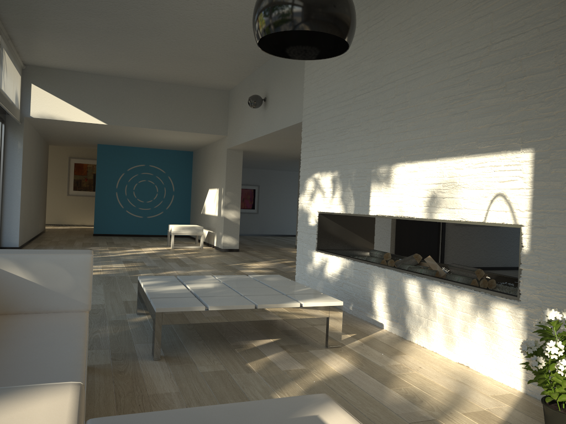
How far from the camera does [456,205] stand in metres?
3.11

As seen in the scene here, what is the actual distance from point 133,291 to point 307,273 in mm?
1787

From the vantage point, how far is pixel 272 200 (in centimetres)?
1443

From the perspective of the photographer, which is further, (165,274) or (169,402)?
(165,274)

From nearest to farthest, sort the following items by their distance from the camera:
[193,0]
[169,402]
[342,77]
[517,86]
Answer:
1. [169,402]
2. [517,86]
3. [342,77]
4. [193,0]

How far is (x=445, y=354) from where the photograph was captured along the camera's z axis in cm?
315

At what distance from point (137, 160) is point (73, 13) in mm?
6513

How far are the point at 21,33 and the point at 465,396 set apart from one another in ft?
22.2

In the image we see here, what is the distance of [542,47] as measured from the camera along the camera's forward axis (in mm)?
2551

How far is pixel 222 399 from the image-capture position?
2316mm

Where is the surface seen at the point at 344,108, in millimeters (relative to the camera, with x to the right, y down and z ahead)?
(575, -908, 4570)

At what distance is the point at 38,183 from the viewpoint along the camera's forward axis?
1048 centimetres

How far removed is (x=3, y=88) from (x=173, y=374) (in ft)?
18.2

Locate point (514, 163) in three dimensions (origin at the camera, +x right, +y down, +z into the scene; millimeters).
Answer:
(1271, -231, 2692)

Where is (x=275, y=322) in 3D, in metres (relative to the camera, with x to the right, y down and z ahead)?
(-0.06, 0.93, 3.90)

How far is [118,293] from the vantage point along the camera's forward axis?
479 centimetres

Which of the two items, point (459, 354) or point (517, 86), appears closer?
point (517, 86)

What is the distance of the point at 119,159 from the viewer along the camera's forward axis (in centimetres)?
1185

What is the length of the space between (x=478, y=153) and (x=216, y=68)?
562cm

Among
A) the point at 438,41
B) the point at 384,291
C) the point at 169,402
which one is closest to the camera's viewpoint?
the point at 169,402

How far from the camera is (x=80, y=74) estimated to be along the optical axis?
8334 mm

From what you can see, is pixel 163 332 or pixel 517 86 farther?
pixel 163 332

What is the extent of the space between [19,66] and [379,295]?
6839 millimetres
